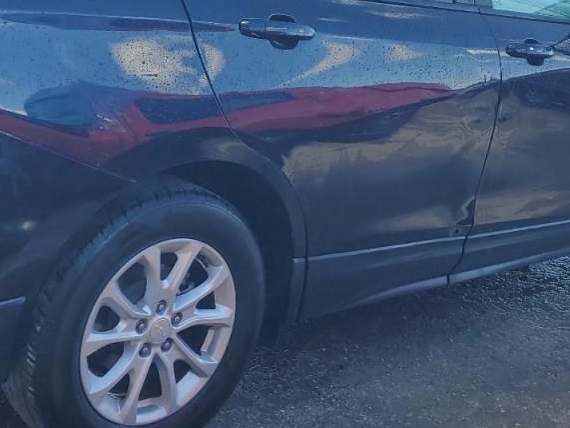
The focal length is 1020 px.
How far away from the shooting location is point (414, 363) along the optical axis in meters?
3.85

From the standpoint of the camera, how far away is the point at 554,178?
13.1ft

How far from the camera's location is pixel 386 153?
3248 millimetres

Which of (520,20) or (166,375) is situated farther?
(520,20)

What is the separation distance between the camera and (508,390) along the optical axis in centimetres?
374

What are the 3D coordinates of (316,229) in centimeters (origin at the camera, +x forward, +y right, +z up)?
(315, 10, -5)

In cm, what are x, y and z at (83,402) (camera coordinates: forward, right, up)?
(268, -53, -49)

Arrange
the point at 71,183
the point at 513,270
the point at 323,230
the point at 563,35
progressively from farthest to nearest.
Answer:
1. the point at 513,270
2. the point at 563,35
3. the point at 323,230
4. the point at 71,183

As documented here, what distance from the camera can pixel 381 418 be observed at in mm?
3405

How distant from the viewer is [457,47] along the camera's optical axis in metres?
3.42

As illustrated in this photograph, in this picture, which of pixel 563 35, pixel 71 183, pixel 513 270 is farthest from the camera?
pixel 513 270

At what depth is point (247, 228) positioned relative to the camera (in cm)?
292

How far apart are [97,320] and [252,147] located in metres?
0.63

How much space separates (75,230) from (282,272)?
85cm

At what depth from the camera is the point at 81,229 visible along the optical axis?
2.54 meters

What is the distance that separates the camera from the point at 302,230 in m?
3.11

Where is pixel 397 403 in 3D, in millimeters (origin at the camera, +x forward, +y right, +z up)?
(3521, 370, -625)

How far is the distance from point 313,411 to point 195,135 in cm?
114

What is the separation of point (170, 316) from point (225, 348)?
254 mm

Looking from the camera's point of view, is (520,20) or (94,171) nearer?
(94,171)

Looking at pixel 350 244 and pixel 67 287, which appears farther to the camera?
pixel 350 244

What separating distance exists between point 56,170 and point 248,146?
23.9 inches

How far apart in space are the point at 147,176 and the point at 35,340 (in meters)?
0.50
